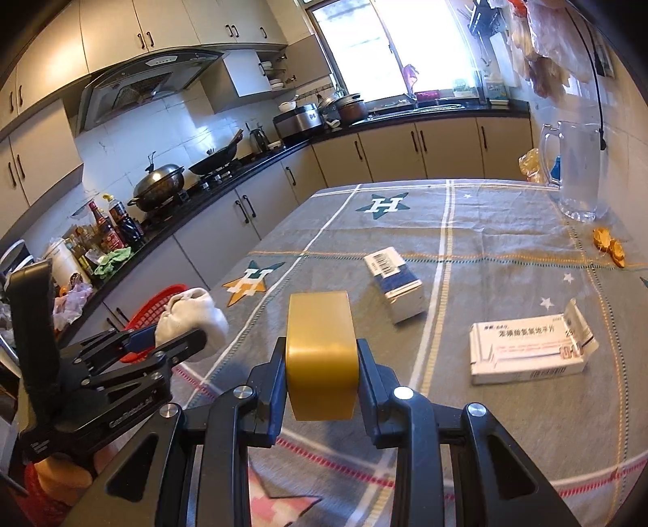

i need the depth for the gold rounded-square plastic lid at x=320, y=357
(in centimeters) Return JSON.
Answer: {"result_cm": 10.2}
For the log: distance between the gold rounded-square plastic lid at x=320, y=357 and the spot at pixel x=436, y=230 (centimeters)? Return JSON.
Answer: {"result_cm": 29.4}
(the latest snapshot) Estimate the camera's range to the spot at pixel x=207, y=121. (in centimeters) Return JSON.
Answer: {"result_cm": 140.0}
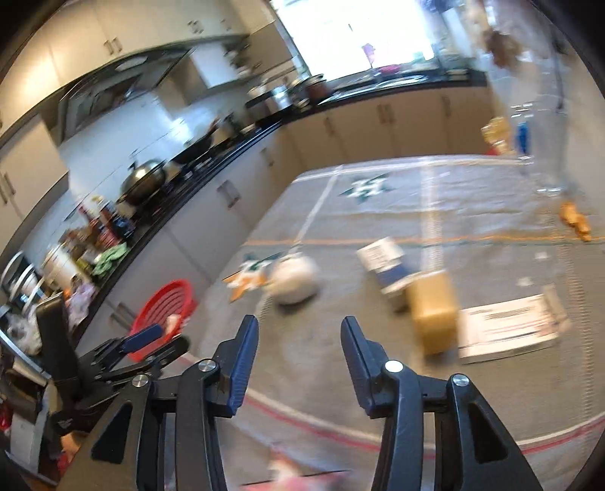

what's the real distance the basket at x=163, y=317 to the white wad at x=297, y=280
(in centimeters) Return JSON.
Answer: {"result_cm": 41.5}
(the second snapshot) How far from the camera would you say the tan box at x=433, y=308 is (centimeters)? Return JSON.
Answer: {"result_cm": 14.9}
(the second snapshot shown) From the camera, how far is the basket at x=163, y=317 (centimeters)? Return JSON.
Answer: {"result_cm": 49.1}
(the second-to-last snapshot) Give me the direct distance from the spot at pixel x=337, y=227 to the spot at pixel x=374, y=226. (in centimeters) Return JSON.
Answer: {"result_cm": 6.7}
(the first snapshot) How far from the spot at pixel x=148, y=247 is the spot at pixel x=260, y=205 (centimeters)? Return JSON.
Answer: {"result_cm": 63.1}
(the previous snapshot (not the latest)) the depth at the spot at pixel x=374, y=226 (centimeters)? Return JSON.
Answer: {"result_cm": 38.6}
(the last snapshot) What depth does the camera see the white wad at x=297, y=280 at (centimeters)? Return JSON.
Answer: {"result_cm": 27.1}
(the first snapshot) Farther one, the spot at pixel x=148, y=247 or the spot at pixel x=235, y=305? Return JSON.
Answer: {"result": "spot at pixel x=148, y=247"}
